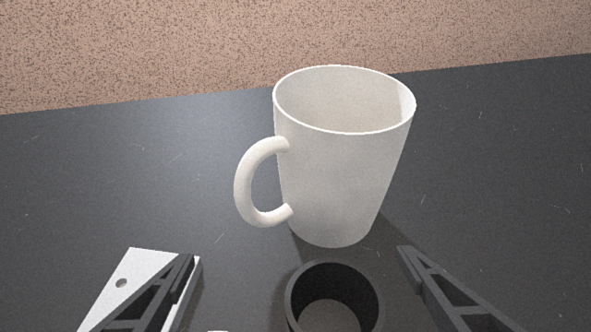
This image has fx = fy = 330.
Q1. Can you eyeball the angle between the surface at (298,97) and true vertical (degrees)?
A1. 2°

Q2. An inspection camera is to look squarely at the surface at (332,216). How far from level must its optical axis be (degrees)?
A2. 5°

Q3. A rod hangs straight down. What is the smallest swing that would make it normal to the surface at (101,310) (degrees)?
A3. 0°

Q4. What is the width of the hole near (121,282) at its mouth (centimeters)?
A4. 0.7 cm

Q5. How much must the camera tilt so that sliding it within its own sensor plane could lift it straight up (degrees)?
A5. 40°

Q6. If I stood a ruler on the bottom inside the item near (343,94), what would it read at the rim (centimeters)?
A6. 10.2 cm

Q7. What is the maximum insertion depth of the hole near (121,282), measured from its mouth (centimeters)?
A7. 0.6 cm

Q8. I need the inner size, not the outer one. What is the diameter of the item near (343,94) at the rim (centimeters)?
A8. 8.2 cm

